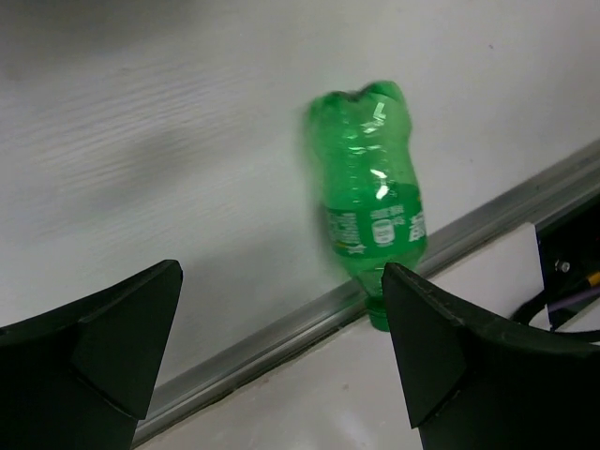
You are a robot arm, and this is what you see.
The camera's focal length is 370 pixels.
Of the surface at (486, 383) and the surface at (80, 295), the shallower in depth is the surface at (486, 383).
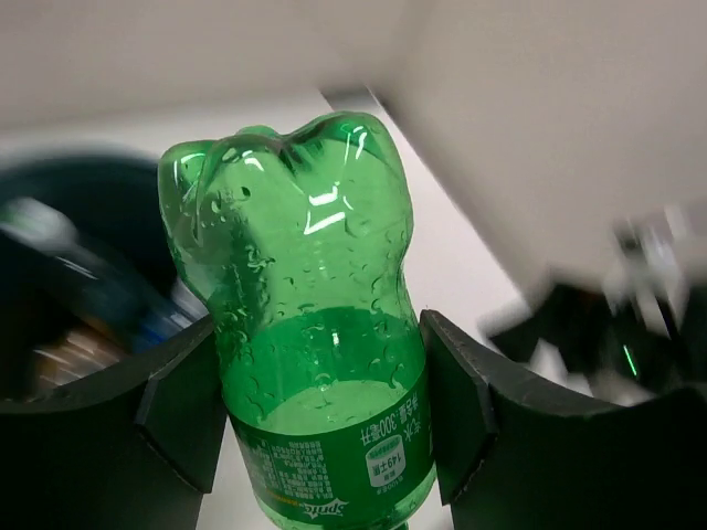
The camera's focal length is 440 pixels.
Of the surface at (90, 473) and the surface at (447, 106), the shallower in depth is the surface at (90, 473).
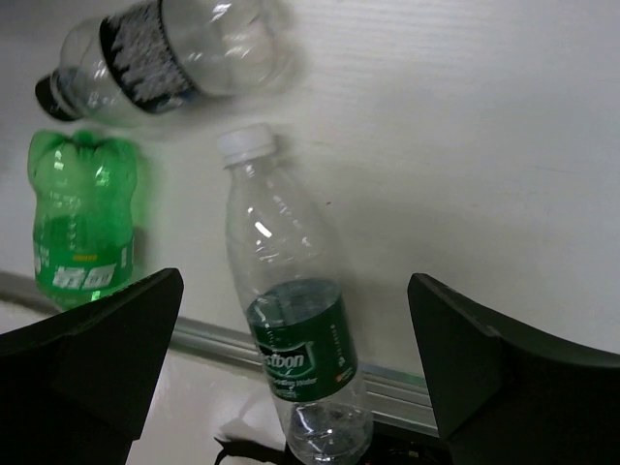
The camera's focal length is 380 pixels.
Of the surface at (163, 166) and the surface at (517, 208), the shallower in depth is the surface at (517, 208).
